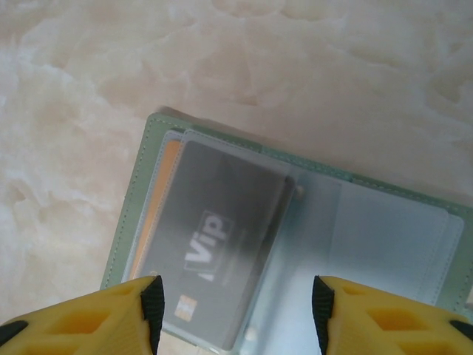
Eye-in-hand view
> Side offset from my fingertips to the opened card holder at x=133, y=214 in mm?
left 55 mm
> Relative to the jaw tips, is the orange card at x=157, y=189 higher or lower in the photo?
higher
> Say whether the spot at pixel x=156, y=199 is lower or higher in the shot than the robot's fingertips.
higher
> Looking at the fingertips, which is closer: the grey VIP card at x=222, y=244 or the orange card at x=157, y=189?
the grey VIP card
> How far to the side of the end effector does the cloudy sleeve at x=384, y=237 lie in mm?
right 62 mm
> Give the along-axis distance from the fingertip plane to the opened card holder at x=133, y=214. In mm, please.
62 mm
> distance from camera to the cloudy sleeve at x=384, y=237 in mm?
121 mm
